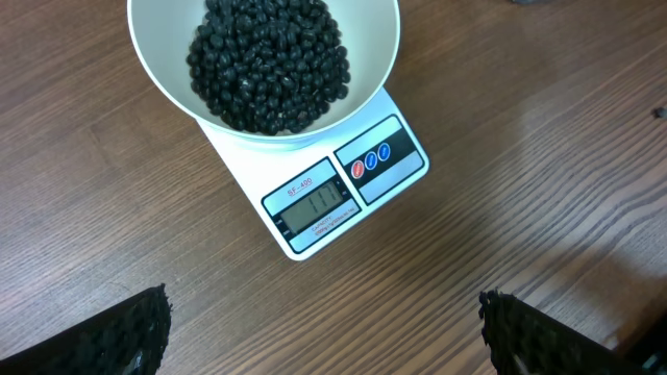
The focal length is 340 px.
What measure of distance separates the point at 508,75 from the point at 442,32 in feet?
0.269

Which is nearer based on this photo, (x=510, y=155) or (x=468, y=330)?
(x=468, y=330)

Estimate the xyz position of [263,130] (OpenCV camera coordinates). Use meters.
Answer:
(-0.054, -0.044, 0.257)

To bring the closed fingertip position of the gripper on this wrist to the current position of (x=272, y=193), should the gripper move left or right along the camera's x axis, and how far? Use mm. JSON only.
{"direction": "left", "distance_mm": 49}

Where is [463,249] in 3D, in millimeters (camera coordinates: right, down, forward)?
(122, 58, 319)

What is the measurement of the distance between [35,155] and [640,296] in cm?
57.6

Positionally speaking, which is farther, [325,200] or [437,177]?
[437,177]

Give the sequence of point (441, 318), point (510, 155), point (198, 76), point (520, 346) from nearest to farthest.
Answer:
point (520, 346)
point (198, 76)
point (441, 318)
point (510, 155)

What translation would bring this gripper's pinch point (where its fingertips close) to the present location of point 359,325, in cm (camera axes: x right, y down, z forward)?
(2.2, 8.7, 20.1)

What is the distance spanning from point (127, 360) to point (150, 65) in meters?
0.174

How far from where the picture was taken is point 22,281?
0.851 ft

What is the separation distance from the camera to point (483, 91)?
1.124ft

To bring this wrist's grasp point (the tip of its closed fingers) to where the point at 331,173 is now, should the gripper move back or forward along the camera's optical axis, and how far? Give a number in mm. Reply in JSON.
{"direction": "forward", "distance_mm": 191}

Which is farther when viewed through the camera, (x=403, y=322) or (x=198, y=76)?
(x=403, y=322)

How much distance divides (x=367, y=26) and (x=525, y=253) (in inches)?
10.14

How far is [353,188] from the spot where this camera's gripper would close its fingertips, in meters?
0.199

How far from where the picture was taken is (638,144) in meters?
0.364

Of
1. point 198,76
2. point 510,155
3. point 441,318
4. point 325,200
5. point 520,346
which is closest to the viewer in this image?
point 520,346

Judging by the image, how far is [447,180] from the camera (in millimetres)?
325

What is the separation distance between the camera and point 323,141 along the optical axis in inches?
11.25

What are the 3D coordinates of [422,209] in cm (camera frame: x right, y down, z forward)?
(8.3, 2.0, 31.7)

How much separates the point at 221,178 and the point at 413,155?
169 mm

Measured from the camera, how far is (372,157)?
29.5cm

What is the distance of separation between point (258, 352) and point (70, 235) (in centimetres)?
17.9

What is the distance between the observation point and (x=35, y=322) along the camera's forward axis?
0.845 ft

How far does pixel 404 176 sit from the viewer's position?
301 millimetres

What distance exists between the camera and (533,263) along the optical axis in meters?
0.328
